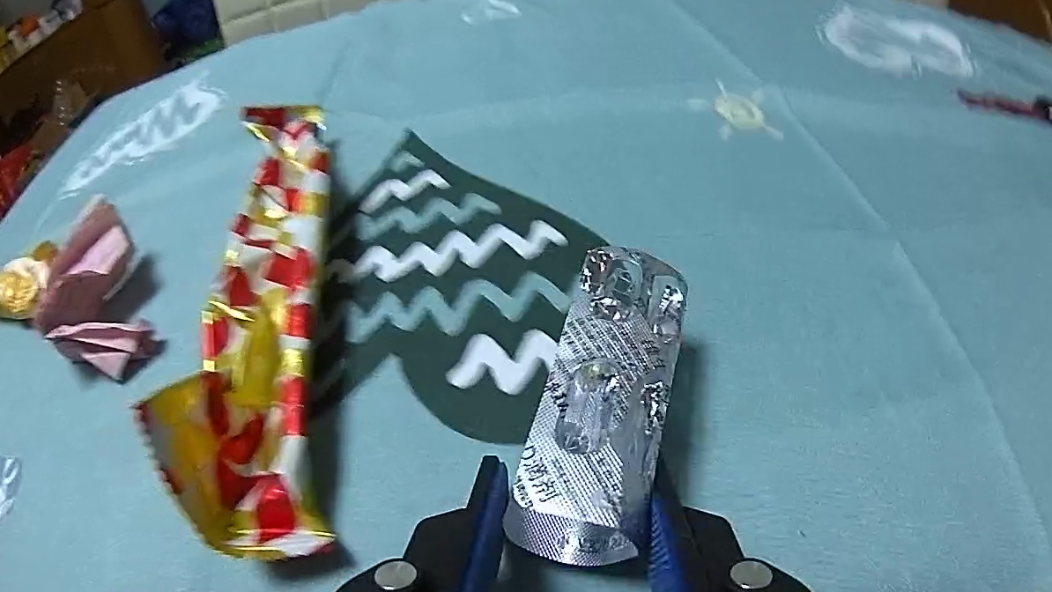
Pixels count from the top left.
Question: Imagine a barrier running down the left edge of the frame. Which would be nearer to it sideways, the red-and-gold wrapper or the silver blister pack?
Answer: the red-and-gold wrapper

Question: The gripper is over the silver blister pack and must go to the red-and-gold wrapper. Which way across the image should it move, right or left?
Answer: left

